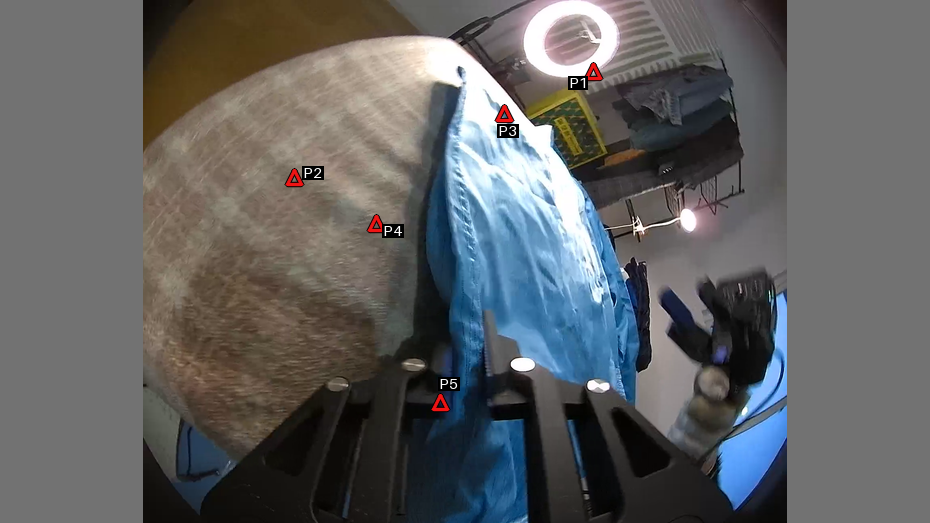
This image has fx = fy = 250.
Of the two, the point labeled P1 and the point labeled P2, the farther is the point labeled P1.
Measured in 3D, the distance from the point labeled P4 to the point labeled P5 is 9.0 cm.
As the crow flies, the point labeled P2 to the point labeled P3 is 30.6 cm.
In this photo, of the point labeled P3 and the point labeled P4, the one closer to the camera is the point labeled P4.
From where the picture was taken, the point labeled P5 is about 6.7 cm away.
